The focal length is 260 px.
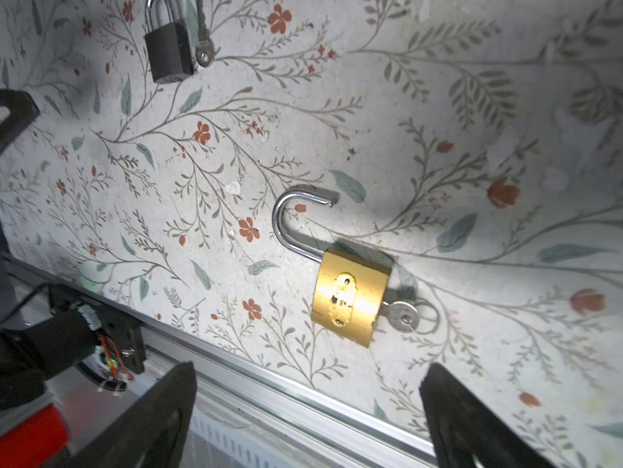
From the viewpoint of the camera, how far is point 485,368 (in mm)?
144

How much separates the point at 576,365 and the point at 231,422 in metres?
0.275

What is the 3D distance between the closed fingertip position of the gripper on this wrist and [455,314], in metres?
0.094

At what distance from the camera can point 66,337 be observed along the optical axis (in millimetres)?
308

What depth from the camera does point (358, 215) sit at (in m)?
0.154

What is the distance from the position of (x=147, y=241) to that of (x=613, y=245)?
0.322 meters

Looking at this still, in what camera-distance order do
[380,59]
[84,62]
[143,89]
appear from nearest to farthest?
[380,59] < [143,89] < [84,62]

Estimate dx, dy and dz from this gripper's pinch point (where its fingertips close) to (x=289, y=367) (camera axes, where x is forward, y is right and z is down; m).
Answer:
(0.117, -0.016, 0.052)

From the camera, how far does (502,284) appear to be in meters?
0.130

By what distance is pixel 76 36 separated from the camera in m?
0.226

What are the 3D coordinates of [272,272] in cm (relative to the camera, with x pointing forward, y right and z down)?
(19.5, -2.9, 2.7)

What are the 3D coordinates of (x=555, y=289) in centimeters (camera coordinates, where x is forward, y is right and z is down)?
(12.1, 11.1, 2.4)

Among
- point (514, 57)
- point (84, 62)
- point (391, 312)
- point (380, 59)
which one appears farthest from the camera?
point (84, 62)

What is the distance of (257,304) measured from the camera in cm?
21.1

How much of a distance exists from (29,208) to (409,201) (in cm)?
50.3

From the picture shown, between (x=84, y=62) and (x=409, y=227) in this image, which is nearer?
(x=409, y=227)

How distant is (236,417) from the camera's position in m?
0.260

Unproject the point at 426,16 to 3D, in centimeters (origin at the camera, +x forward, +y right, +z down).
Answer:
(11.6, 5.1, -9.1)

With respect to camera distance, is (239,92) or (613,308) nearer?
(613,308)

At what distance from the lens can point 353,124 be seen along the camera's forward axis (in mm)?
142

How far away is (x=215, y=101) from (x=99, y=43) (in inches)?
5.32

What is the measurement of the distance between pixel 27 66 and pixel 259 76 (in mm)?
305

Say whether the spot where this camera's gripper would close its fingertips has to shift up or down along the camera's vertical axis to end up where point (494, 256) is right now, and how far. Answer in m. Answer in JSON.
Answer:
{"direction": "up", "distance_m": 0.038}

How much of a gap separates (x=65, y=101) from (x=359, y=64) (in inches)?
11.92

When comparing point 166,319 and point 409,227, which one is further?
point 166,319

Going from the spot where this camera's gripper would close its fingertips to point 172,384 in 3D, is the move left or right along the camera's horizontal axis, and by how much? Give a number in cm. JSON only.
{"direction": "left", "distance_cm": 4.1}

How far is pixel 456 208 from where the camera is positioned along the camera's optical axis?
0.428 ft
